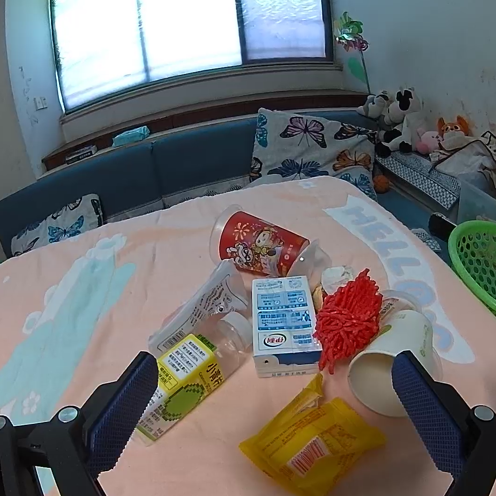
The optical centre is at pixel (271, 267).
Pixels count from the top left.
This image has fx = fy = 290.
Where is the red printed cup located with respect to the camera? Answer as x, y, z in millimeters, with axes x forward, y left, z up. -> (354, 17, 32)
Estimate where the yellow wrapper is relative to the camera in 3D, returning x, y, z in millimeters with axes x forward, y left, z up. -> (187, -27, -129)
